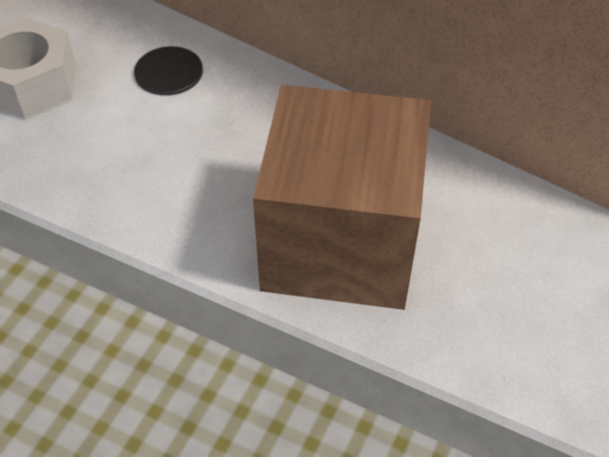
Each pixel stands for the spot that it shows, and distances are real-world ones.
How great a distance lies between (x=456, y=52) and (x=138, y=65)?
0.401 feet

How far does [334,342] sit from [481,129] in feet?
0.31

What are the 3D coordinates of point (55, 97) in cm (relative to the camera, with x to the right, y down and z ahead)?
(-9.0, -4.8, 31.0)

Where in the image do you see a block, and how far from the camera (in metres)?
(341, 196), 0.229 metres

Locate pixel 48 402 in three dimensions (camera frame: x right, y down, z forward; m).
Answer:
(-0.383, 0.260, 1.277)

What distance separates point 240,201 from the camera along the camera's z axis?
0.29 m

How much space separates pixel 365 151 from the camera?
0.24 meters

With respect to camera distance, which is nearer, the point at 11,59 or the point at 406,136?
the point at 406,136

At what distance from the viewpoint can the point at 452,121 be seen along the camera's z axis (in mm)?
298

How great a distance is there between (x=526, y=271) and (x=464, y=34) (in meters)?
0.08

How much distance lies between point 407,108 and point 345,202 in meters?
0.04

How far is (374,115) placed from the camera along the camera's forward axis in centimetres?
24.7

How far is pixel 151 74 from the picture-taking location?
0.32 metres

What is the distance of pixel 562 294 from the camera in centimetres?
26.3

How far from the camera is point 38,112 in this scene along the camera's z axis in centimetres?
31.0

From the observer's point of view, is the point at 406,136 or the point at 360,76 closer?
the point at 406,136

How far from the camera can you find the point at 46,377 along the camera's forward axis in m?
1.30

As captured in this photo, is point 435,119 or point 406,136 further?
point 435,119
